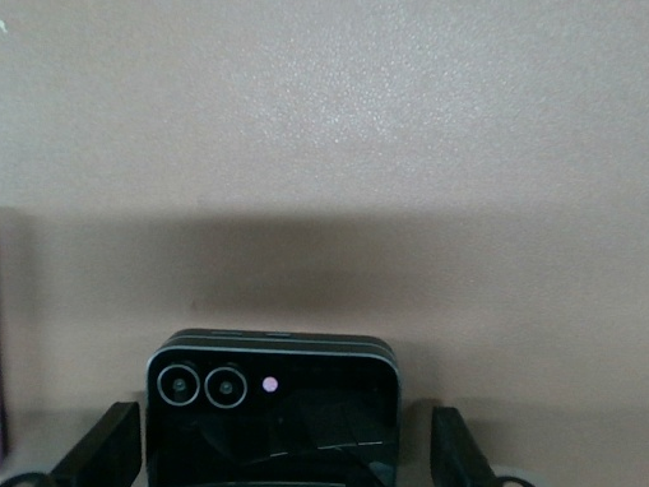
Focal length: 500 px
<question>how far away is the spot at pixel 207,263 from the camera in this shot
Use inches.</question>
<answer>about 5.8 inches</answer>
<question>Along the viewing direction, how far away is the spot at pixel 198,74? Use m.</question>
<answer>about 0.140 meters</answer>
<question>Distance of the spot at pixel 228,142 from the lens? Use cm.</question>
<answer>about 14.2 centimeters</answer>
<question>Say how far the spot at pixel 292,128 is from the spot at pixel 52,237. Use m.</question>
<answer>about 0.079 meters</answer>
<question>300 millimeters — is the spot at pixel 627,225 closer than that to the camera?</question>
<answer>yes</answer>
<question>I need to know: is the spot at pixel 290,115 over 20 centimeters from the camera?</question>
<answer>no</answer>
